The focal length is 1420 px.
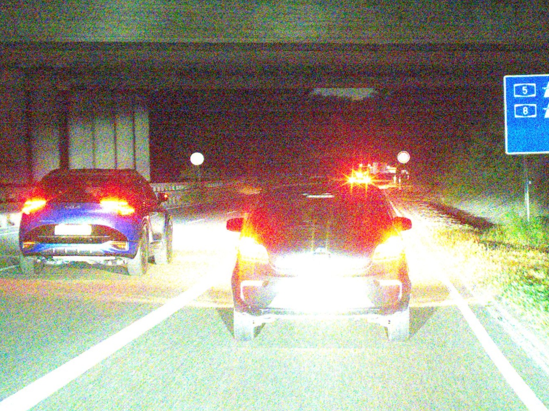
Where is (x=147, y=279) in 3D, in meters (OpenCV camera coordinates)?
(-1.81, 1.06, 20.36)

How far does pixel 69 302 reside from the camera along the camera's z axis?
16.6m

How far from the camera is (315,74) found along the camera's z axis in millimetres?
58676

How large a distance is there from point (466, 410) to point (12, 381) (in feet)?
10.9

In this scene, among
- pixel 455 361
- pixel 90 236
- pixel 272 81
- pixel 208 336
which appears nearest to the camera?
pixel 455 361

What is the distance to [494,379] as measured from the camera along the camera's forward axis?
10504 millimetres

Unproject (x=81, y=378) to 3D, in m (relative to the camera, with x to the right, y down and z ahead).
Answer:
(-1.42, 1.27, 10.49)

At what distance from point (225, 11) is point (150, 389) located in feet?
84.5

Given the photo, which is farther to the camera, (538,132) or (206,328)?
(538,132)

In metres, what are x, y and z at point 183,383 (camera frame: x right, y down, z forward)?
(-0.66, 1.30, 10.41)

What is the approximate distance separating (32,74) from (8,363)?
36.5 metres

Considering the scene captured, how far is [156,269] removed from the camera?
22180 millimetres

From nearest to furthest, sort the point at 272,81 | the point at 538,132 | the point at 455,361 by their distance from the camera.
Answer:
the point at 455,361 < the point at 538,132 < the point at 272,81

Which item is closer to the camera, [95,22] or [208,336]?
[208,336]

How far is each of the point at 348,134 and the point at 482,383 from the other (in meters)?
2.41

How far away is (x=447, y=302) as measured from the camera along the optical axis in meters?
16.8

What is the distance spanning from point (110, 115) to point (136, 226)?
43451mm

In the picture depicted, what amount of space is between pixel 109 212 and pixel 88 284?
1058 millimetres

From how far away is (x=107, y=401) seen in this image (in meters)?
9.45

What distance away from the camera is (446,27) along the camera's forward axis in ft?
120

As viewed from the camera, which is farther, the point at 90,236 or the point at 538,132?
the point at 538,132

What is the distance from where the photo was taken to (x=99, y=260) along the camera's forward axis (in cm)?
2024

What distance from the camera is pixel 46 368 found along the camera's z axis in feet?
36.1
